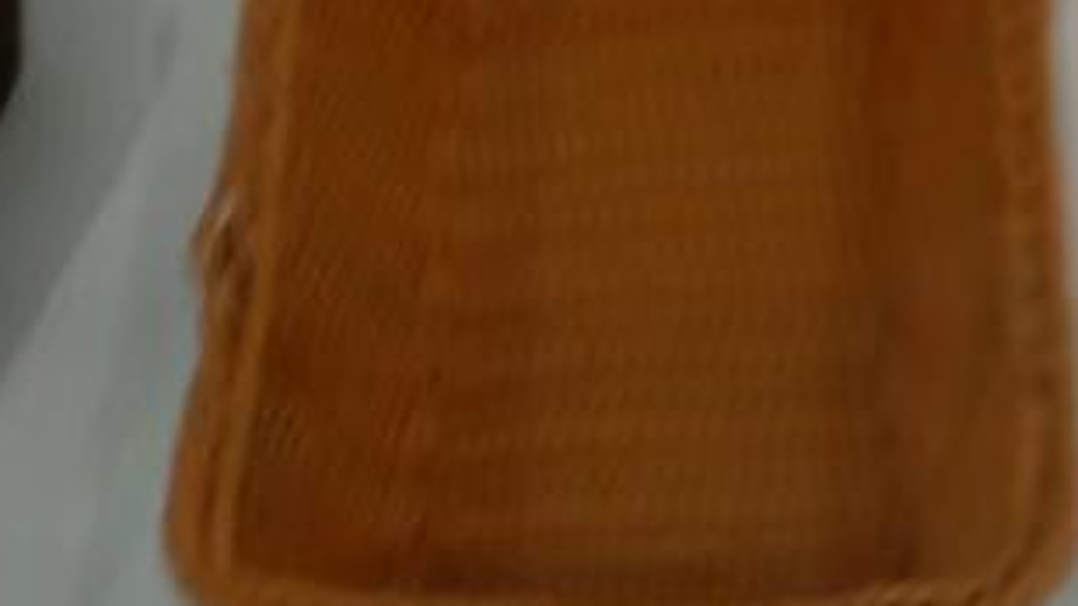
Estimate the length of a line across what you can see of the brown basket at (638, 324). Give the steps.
Physical span ≈ 18.8 cm
Edges: (227, 171), (1056, 151)
Apparent span = sqrt((1056 - 227)^2 + (171 - 151)^2) = 829 px
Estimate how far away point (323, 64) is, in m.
0.52
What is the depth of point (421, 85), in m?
0.58
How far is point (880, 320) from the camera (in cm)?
54.0
